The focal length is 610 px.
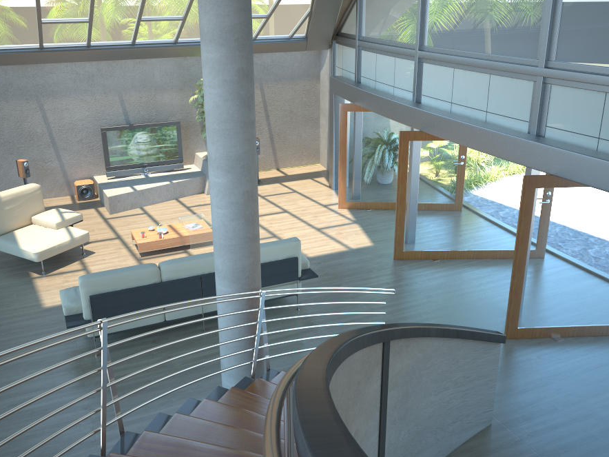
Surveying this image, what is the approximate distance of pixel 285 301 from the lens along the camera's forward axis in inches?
317

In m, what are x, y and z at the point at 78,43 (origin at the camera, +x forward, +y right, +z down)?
(10.41, -3.87, -3.18)

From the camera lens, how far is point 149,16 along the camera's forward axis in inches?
393

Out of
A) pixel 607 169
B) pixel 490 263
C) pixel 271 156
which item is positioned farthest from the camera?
pixel 271 156

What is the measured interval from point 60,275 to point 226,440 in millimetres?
6060

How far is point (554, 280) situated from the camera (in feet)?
22.7

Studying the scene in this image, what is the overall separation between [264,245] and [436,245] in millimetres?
3053

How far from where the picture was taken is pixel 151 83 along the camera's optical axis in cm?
1239

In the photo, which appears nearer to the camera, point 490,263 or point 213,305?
point 213,305

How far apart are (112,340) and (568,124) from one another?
223 inches

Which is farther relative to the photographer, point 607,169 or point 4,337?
point 4,337

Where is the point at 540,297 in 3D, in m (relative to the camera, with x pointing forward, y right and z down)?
(6.99, 2.69, 0.78)

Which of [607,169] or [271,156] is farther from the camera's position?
[271,156]

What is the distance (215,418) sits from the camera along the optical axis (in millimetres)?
4077

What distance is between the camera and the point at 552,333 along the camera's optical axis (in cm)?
716

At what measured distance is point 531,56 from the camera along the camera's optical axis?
6.83 meters

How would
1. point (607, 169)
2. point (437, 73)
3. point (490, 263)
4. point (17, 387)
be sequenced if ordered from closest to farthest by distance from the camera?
point (607, 169), point (17, 387), point (437, 73), point (490, 263)

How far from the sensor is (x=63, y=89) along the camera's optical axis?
11.7 m

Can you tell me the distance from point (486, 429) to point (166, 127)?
8984mm

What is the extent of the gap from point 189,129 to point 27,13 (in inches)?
173

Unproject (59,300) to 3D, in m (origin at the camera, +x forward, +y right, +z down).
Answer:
(8.12, -3.26, 0.96)

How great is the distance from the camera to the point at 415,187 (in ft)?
29.2

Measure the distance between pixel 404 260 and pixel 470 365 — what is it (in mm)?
4150
